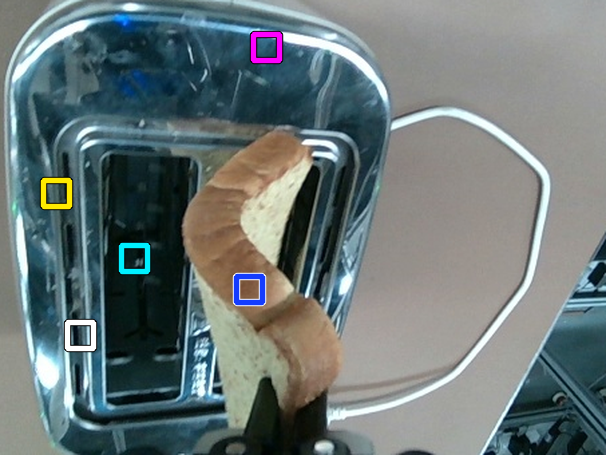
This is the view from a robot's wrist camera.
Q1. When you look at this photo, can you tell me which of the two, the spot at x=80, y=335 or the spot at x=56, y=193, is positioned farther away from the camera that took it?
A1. the spot at x=80, y=335

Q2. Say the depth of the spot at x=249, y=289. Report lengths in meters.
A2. 0.147 metres

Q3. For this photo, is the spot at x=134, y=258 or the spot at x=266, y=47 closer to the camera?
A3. the spot at x=266, y=47

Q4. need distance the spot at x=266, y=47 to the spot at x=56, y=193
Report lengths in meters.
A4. 0.096 metres

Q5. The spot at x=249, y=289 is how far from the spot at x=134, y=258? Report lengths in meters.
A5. 0.102 metres

